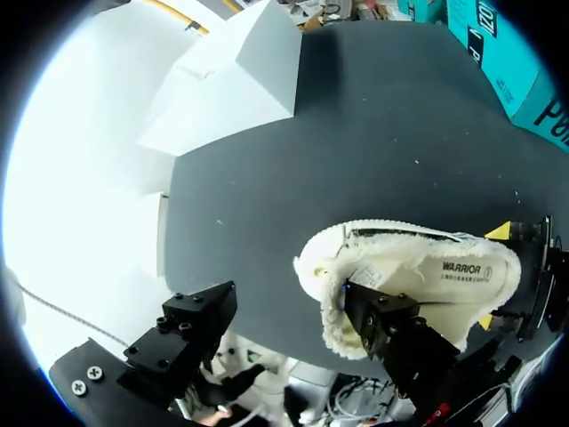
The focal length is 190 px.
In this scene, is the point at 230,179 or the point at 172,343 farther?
the point at 230,179

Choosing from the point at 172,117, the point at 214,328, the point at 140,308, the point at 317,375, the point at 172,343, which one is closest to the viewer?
the point at 172,343

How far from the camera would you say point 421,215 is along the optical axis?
178 millimetres

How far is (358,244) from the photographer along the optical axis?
0.16m

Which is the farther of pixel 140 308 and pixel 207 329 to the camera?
pixel 140 308

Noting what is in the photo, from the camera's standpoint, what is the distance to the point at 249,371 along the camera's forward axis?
94.7 cm

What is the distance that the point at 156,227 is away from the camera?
795mm

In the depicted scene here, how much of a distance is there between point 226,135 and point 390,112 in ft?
1.00

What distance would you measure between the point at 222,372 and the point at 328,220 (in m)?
1.85

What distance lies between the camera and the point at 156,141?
335 millimetres

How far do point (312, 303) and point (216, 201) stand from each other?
0.812ft

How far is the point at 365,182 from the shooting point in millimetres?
214

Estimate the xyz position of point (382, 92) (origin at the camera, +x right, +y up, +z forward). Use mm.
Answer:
(135, 186, 204)

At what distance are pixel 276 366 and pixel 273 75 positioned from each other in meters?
1.51

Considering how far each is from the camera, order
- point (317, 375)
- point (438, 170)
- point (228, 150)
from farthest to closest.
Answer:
point (317, 375), point (228, 150), point (438, 170)

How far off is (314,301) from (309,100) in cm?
30.1

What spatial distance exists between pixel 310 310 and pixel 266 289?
75mm

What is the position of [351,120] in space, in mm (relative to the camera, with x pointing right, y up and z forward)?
(86, 137, 227)

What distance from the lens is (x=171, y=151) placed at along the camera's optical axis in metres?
0.41

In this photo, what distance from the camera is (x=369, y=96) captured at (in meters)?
0.21

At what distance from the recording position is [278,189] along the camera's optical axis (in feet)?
0.89

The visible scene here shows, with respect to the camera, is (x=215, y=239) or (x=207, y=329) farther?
(x=215, y=239)

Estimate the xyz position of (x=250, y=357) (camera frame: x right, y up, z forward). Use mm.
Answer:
(-310, -1075, 1151)
